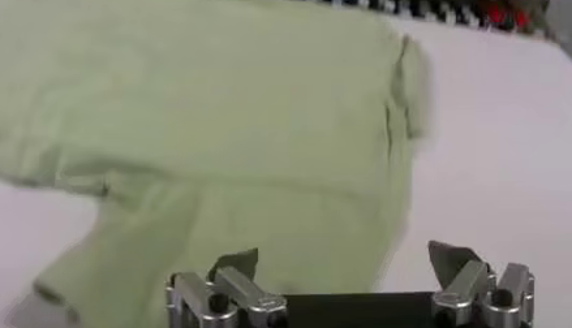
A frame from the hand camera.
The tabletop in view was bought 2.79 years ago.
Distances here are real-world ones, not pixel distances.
Estimate the distance that separates the spot at (446, 18) and the spot at (564, 46).

Approximately 471 mm

Is the sleeve at (227, 244) farther from the camera than the spot at (446, 18)? (yes/no)

No

How far is the spot at (127, 11) from where the picture was taken?

Approximately 540 mm

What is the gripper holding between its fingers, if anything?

Nothing, it's empty

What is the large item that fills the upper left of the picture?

It is a light green garment that looks like a shirt.

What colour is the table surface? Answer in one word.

White

So how far away from us is the spot at (499, 107) in this picture?

Approximately 428 mm

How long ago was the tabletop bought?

2.79 years ago

